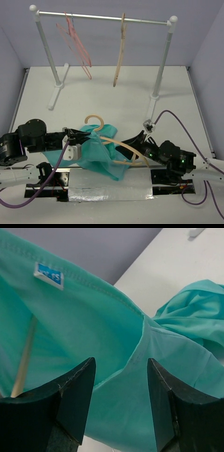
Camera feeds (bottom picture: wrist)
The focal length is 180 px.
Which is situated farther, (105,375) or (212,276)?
(212,276)

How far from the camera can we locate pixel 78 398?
0.10 meters

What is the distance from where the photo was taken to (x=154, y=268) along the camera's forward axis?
1.902 ft

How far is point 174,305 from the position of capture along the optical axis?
0.35m

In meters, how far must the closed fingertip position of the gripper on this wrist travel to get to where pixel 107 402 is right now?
0.05

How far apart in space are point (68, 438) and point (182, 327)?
0.25 m

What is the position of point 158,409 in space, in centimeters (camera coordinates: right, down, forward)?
(2.4, 3.6, 9.2)

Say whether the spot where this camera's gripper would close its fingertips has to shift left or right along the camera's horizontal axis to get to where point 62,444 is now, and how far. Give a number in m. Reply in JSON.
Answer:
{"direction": "left", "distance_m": 0.028}

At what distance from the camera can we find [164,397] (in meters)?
0.08

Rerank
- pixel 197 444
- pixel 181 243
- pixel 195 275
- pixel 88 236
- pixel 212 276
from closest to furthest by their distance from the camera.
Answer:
1. pixel 197 444
2. pixel 212 276
3. pixel 195 275
4. pixel 181 243
5. pixel 88 236

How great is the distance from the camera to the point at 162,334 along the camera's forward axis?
0.610 feet

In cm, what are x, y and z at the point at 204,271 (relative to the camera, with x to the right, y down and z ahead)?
(22.2, -16.5, 41.7)

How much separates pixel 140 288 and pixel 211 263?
0.730ft

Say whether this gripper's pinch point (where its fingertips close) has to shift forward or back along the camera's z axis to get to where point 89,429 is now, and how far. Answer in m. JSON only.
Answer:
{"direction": "forward", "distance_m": 0.027}

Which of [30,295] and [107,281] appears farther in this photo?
[107,281]

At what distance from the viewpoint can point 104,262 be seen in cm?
71.6

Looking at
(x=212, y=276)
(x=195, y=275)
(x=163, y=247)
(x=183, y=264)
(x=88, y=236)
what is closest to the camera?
(x=212, y=276)

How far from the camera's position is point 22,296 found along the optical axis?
169 millimetres

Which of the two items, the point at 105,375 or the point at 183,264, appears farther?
the point at 183,264

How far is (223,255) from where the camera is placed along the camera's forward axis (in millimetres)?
400

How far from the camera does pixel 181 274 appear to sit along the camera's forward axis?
0.47m

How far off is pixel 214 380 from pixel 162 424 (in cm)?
19.9

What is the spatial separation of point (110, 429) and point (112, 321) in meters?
0.11

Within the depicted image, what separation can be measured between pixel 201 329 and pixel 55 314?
21.2 cm

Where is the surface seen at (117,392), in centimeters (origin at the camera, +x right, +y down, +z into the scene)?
(0.6, 5.1, 17.7)

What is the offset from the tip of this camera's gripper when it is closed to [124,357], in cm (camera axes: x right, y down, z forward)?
(0.7, 0.2, 5.6)

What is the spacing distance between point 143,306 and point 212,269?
0.20 meters
